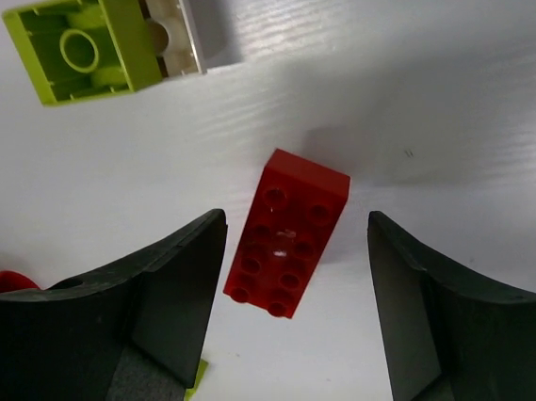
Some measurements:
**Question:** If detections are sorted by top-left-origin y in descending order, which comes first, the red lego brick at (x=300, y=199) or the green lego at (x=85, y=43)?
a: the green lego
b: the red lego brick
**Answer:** b

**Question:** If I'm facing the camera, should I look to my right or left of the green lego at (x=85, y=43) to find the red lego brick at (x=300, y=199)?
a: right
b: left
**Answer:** b

